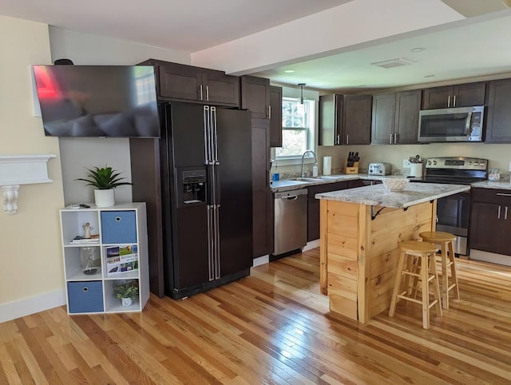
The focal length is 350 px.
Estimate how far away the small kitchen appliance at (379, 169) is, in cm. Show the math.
Endpoints: (368, 168), (391, 169)
Physical span ≈ 36.6 cm
Apparent span = √((391 - 368)² + (169 - 168)²) = 23 px
Distance from the camera = focal length × physical span / apparent span = 350 × 36.6 / 23 = 557.0 cm
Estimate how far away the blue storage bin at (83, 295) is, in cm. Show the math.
Endpoints: (67, 297), (103, 297)
Physical span ≈ 30.9 cm
Apparent span = 103 - 67 = 36 px
Distance from the camera = focal length × physical span / apparent span = 350 × 30.9 / 36 = 300.4 cm
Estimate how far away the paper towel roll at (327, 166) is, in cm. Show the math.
Endpoints: (327, 155), (327, 175)
Physical span ≈ 31.6 cm
Apparent span = 175 - 155 = 20 px
Distance from the camera = focal length × physical span / apparent span = 350 × 31.6 / 20 = 553.0 cm
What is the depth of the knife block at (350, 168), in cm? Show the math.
Endpoints: (344, 168), (358, 168)
Physical span ≈ 24.2 cm
Apparent span = 358 - 344 = 14 px
Distance from the camera = focal length × physical span / apparent span = 350 × 24.2 / 14 = 605.0 cm
